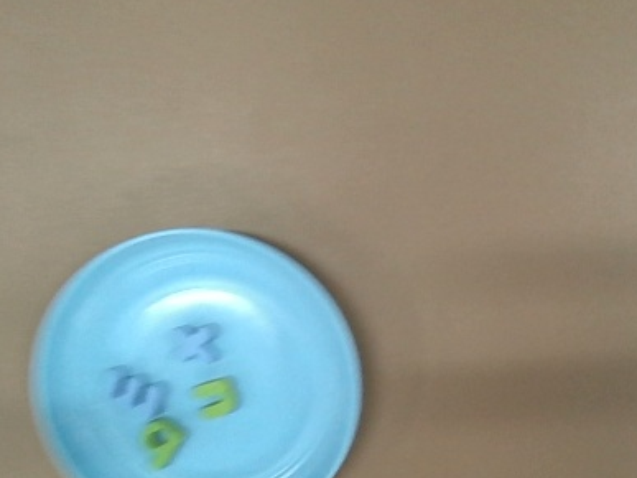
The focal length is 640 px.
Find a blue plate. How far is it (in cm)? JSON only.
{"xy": [198, 365], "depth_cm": 41.2}
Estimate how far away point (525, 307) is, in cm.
41.8
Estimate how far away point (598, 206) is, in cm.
41.0
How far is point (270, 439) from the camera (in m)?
0.420
